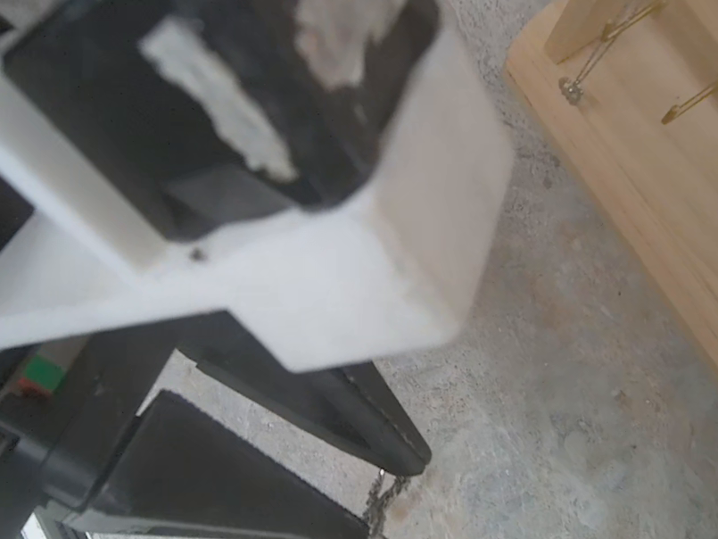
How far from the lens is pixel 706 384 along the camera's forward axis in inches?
12.38

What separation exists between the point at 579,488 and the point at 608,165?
0.156m

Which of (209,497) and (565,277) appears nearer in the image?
(209,497)

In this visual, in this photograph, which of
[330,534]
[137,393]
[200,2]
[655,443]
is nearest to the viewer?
[200,2]

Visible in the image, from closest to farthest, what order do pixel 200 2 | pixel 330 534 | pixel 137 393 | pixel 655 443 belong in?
pixel 200 2, pixel 137 393, pixel 330 534, pixel 655 443

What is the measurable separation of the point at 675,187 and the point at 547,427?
0.444 feet

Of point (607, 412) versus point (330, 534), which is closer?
point (330, 534)

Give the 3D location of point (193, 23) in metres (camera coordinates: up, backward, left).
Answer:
(0.022, -0.056, 0.016)

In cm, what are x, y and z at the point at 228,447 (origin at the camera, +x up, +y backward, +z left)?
(-3.8, -13.9, 3.0)

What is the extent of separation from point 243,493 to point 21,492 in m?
0.046

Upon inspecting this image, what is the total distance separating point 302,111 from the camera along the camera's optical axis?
60 mm

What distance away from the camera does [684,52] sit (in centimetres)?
25.8

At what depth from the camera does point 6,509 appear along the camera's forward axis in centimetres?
11.2

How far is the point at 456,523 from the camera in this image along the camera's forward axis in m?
0.306

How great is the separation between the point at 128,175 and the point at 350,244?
2.5 centimetres

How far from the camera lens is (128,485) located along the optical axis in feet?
0.399

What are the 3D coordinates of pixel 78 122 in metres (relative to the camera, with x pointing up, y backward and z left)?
(0.014, -0.059, 0.028)

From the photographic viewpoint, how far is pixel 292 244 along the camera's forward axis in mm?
67

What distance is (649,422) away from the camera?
0.312 m

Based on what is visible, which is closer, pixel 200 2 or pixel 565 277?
pixel 200 2

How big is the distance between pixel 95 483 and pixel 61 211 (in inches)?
2.88

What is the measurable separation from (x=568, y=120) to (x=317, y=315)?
0.287m

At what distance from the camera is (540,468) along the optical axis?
0.309 m
